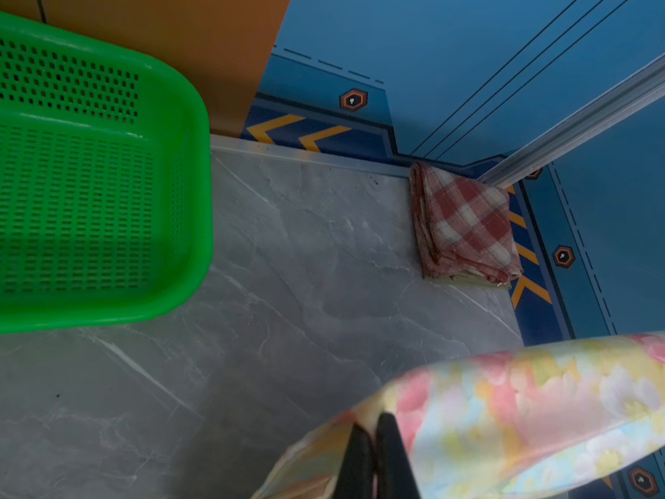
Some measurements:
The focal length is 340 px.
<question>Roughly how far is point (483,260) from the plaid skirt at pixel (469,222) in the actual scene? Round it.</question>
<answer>approximately 8cm</answer>
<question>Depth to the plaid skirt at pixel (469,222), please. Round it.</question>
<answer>approximately 62cm</answer>
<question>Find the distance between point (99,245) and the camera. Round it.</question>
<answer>approximately 40cm</answer>
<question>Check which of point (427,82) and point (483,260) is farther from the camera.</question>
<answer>point (483,260)</answer>
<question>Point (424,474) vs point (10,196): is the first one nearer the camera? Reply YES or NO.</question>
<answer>YES</answer>
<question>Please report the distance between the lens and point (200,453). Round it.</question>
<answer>approximately 38cm</answer>
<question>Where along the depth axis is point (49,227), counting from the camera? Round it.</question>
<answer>approximately 38cm</answer>
